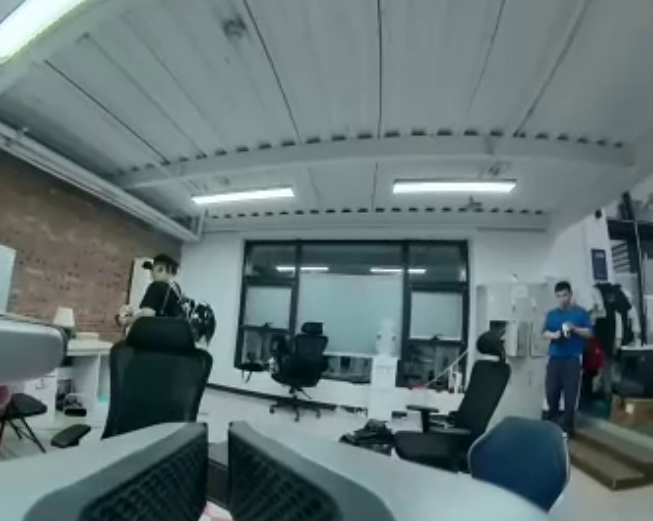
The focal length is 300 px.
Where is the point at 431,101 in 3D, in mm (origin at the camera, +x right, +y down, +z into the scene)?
(918, -1278, 2416)

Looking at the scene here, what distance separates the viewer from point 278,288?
4.99 m

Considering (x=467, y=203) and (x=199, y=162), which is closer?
(x=199, y=162)

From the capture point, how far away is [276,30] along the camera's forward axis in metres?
1.68

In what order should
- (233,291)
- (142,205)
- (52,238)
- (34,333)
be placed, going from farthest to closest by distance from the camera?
(233,291)
(142,205)
(52,238)
(34,333)

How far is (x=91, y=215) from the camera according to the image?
113.89 inches

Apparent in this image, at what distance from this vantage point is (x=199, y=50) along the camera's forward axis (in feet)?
5.66

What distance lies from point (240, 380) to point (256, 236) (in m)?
2.46

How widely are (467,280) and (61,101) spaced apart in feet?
18.55

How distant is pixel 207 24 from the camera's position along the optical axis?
1.54m

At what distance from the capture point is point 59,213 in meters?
2.42

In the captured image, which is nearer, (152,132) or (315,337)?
(152,132)

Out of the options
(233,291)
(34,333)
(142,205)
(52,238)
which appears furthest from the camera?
(233,291)

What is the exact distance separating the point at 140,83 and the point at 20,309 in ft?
8.26

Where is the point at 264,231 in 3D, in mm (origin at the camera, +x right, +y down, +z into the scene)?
(-1031, -513, 5034)

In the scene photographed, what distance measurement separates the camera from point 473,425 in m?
1.86

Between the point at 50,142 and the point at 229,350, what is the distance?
398.7 centimetres

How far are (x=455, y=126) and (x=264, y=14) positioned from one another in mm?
1909

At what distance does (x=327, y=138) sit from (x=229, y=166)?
1.05 metres

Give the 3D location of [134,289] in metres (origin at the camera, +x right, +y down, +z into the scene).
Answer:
(-2.611, 0.400, 3.509)

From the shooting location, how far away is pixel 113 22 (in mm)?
1307

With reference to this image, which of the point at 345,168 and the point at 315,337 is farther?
the point at 315,337

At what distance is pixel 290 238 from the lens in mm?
5174
